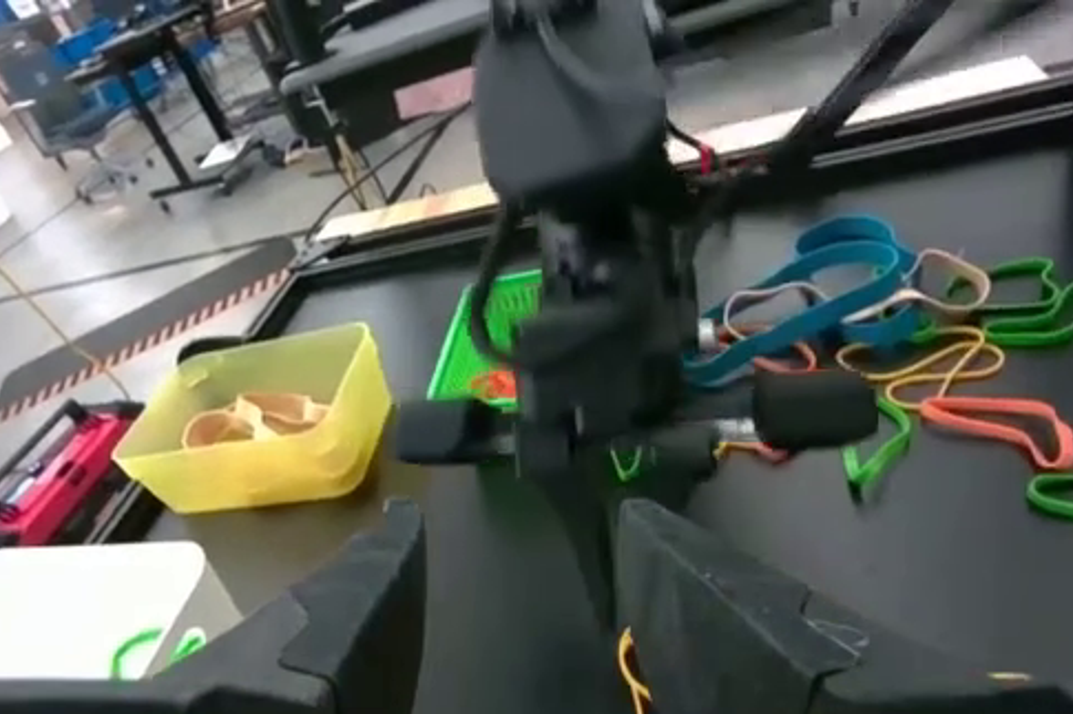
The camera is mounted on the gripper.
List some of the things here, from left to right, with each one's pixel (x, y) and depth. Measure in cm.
black desk: [122, 54]; 407.8 cm
yellow plastic bin: [339, 368]; 56.7 cm
blue rubber band: [837, 242]; 51.7 cm
beige rubber band: [959, 268]; 44.3 cm
orange rubber band: [974, 343]; 40.6 cm
green rubber band: [1043, 270]; 43.2 cm

